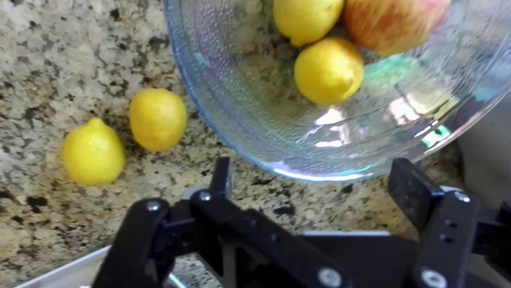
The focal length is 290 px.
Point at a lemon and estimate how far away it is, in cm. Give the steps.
Pixel: (157, 106)
Edge pixels: (157, 89), (157, 151)
Size in pixels = 151 - 89 = 62 px
True size ~ 6.0 cm
Distance = focal length * true size / size in pixels = 290 * 6.0 / 62 = 28.1 cm
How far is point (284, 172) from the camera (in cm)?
26.3
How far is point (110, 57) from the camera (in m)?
0.289
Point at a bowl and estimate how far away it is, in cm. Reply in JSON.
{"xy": [433, 87], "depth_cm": 30.9}
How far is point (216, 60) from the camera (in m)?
0.245
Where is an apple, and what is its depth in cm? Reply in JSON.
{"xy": [389, 25], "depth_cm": 22.6}
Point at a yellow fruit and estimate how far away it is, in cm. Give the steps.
Pixel: (93, 150)
Edge pixels: (77, 127), (109, 182)
Size in pixels = sqrt((109 - 77)**2 + (182 - 127)**2) = 64 px
True size ~ 6.3 cm
Distance = focal length * true size / size in pixels = 290 * 6.3 / 64 = 28.5 cm
